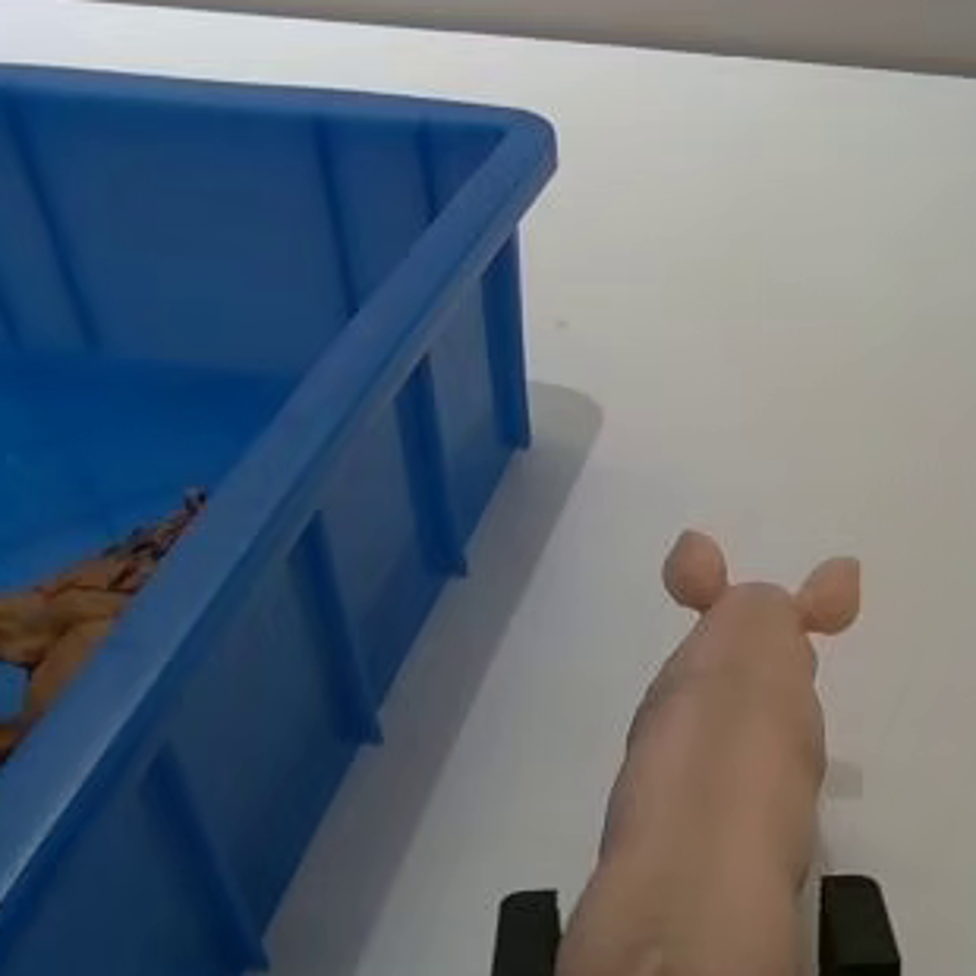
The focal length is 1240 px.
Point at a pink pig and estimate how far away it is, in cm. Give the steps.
Pixel: (713, 864)
Edges: (599, 849), (810, 884)
Apparent size = sqrt((810 - 599)**2 + (884 - 849)**2) = 214 px
Physical size ~ 2.7 cm
Depth = focal length * physical size / apparent size = 1240 * 2.7 / 214 = 15.6 cm
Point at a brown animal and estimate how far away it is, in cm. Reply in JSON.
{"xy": [45, 624], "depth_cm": 20.5}
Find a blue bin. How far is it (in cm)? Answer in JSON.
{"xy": [130, 99], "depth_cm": 26.6}
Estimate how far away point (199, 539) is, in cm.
15.8
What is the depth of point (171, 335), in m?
0.306
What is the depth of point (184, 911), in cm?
16.7
